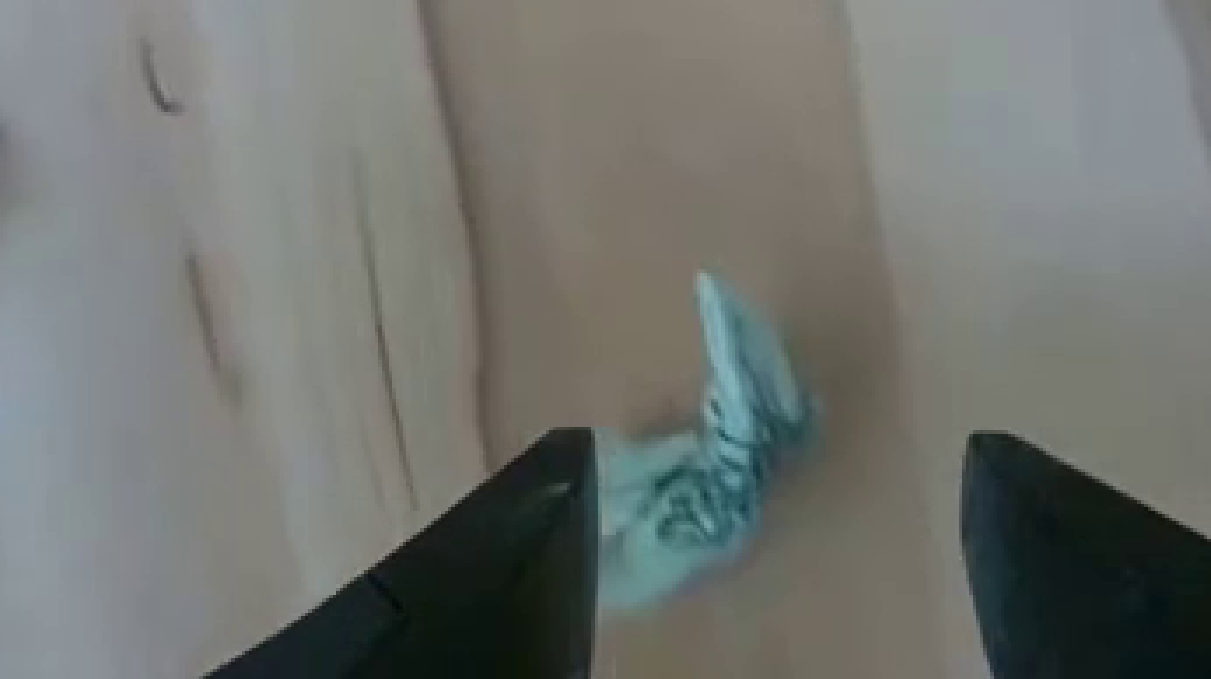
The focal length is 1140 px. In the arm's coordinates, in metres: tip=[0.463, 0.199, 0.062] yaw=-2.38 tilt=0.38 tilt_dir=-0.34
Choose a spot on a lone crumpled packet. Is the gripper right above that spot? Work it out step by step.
Lone crumpled packet: pixel (726, 421)
Spot straight below the gripper: (813, 431)
Offset right in the picture ≈ -0.010 m
Offset up in the picture ≈ 0.003 m
Picture right, in the arm's axes = (cos(yaw), sin(yaw)) = (cos(-2.38), sin(-2.38)) = (-0.724, -0.690)
Picture up, in the arm's axes = (-sin(yaw), cos(yaw)) = (0.690, -0.724)
Move = offset right × picture right + offset up × picture up = -0.010 × (-0.724, -0.690) + 0.003 × (0.690, -0.724) = (0.009, 0.005) m
Target = tip + move = (0.463, 0.199) + (0.009, 0.005) = (0.472, 0.204) m
Length of the move = √(0.009² + 0.005²) = 0.010 m
Lined up (within 0.02 m)? 0.010 < 0.02, so yes
